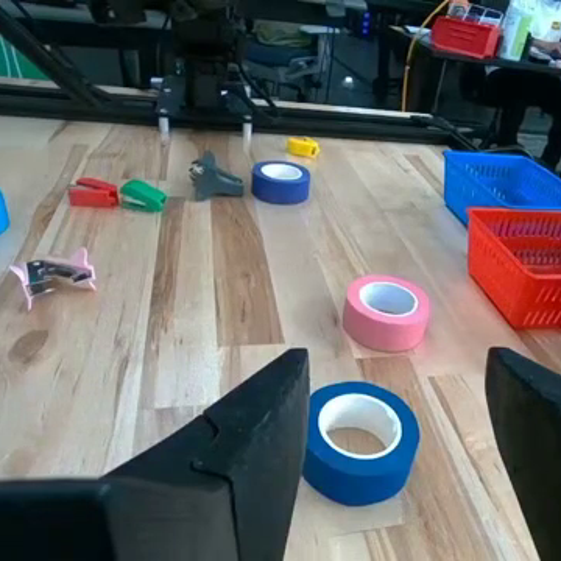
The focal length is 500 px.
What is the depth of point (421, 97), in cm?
318.8
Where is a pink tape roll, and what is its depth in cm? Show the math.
Location: (387, 304)
Opposite edges: (344, 305), (427, 321)
Apparent span = √((427 - 344)² + (321 - 305)²) = 85 px
Actual span ≈ 5.9 cm
Distance = focal length · actual span / apparent span = 500 · 5.9 / 85 = 34.7 cm
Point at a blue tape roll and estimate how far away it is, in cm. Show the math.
Location: (356, 477)
Opposite edges: (356, 506), (368, 383)
Apparent span = √((368 - 356)² + (506 - 383)²) = 124 px
Actual span ≈ 6.3 cm
Distance = focal length · actual span / apparent span = 500 · 6.3 / 124 = 25.4 cm
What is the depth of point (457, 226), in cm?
54.7
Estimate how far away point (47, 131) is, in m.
0.591
